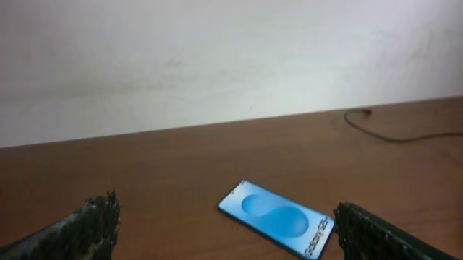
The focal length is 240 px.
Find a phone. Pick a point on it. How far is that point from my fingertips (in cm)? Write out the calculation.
Where the fingertips would meet: pixel (229, 213), depth ≈ 9.5 cm
Phone: pixel (291, 224), depth ≈ 32.6 cm
Forward = object depth − fingertip depth = 32.6 − 9.5 = 23.1 cm
Right of the fingertips ≈ 8.4 cm
Down from the fingertips ≈ 9.7 cm
Total distance = √(forward² + right² + down²) = √(23.1² + 8.4² + 9.7²) = 26.4 cm
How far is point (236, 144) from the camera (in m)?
0.542
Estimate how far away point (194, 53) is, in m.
0.564
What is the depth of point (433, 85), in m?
0.686
